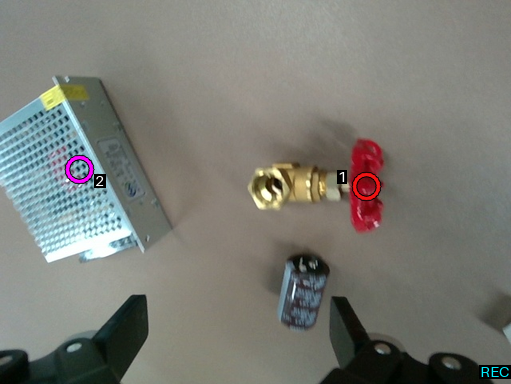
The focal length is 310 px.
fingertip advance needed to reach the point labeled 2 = 0.060 metres
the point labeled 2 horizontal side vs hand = Left
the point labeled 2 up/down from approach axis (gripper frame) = 0.076 metres up
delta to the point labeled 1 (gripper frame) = 0.066 metres right, then 0.067 metres up, then 0.001 metres back
